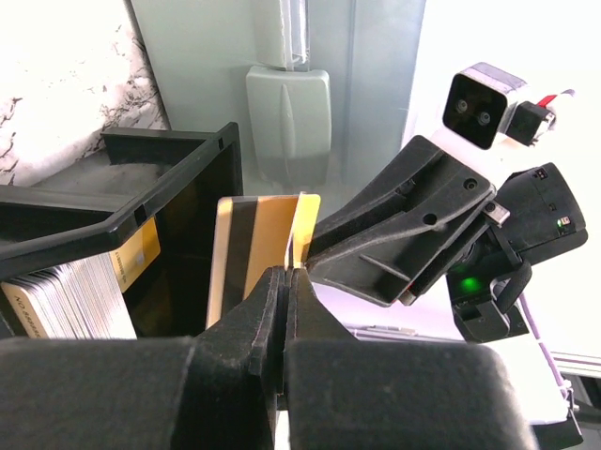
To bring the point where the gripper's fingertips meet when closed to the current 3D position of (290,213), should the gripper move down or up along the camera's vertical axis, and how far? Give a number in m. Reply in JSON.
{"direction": "up", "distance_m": 0.027}

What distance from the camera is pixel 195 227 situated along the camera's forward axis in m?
0.283

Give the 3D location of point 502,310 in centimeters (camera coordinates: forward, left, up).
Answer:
(32.0, -17.5, -7.1)

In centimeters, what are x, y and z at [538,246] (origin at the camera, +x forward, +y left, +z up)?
(29.0, -18.7, -1.3)

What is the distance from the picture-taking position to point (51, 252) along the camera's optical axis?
12.1 cm

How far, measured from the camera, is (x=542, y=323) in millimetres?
788

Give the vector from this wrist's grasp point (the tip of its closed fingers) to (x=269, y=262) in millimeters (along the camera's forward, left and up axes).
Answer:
(27, 9, 3)

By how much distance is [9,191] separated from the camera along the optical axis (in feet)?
0.503

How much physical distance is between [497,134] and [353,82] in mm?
105

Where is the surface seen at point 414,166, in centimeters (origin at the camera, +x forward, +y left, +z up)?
(23.2, -7.0, 4.0)

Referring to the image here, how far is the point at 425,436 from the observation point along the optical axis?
1.14 inches

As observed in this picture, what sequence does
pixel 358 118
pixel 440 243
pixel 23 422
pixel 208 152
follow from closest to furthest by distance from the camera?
pixel 23 422 < pixel 208 152 < pixel 440 243 < pixel 358 118

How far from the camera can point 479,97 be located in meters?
0.222

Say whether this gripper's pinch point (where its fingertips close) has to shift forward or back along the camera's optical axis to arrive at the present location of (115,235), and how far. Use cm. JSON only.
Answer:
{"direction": "back", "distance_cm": 1.9}

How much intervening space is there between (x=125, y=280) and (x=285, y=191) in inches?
5.69

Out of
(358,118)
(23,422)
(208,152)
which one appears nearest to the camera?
(23,422)

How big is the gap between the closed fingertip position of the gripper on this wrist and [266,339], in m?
0.072

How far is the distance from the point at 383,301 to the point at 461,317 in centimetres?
13.0

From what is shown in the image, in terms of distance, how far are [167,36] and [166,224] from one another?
13.5 centimetres

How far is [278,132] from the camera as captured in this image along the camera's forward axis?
10.74 inches

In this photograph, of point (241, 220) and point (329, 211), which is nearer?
point (241, 220)

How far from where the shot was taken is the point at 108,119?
0.234 m

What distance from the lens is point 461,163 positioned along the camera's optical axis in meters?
0.228

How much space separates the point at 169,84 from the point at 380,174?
17.3 centimetres

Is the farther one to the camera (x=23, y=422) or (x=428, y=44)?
(x=428, y=44)

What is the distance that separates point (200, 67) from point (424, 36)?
15.5 cm

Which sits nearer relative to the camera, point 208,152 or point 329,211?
point 208,152
